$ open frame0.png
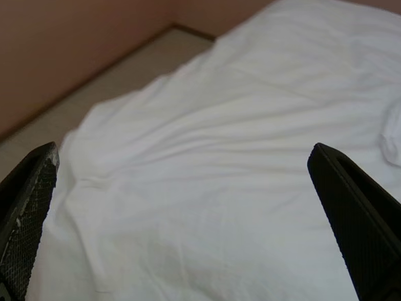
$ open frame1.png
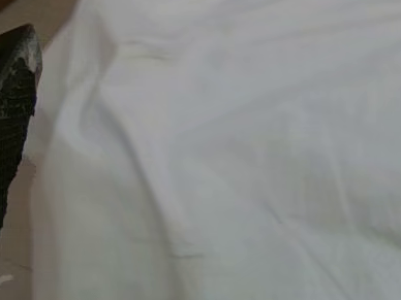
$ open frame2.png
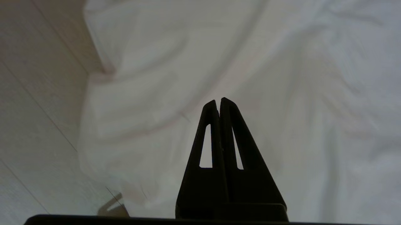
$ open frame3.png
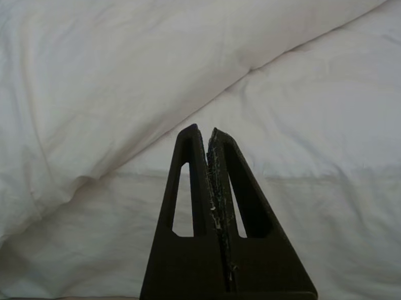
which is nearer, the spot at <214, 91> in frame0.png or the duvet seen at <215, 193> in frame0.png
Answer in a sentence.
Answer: That's the duvet seen at <215, 193> in frame0.png.
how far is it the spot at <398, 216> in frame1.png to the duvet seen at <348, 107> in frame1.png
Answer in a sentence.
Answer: It comes to 83 millimetres.
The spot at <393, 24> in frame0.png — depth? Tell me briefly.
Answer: 1460 millimetres, roughly.
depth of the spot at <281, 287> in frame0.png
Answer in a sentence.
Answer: The depth is 436 millimetres.
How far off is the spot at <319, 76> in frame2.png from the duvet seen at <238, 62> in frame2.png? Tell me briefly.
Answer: About 102 millimetres apart.
